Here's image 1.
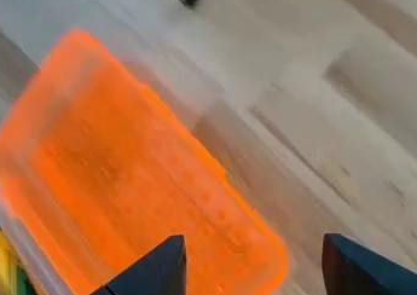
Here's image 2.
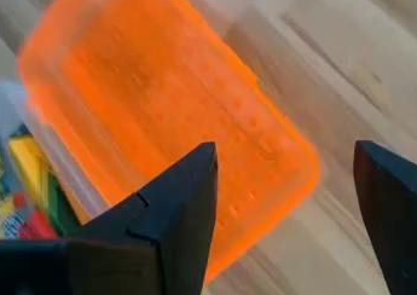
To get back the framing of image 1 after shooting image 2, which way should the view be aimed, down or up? Up
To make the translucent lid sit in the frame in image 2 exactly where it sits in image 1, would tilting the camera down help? No
